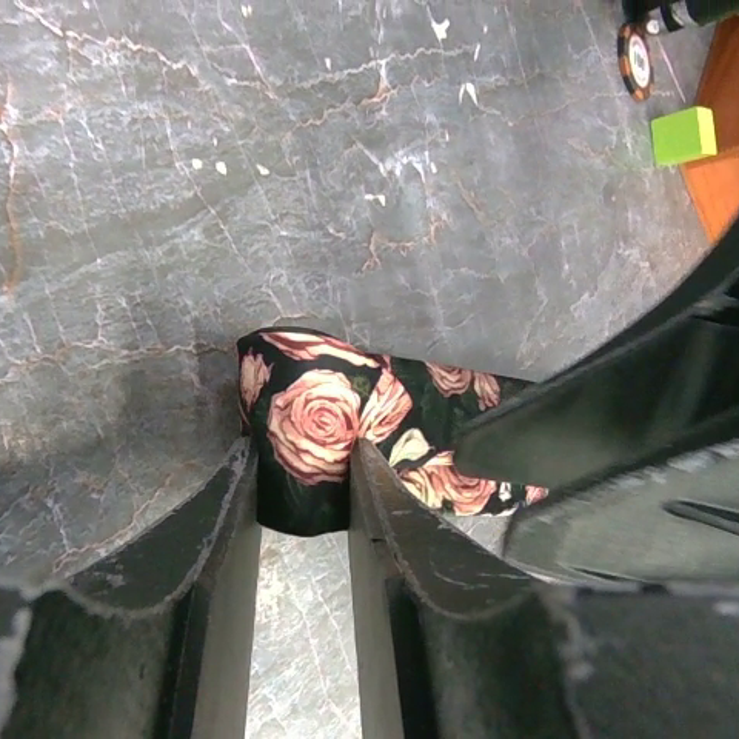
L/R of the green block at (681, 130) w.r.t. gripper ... right
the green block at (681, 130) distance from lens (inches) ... 14.0
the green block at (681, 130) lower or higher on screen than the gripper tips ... higher
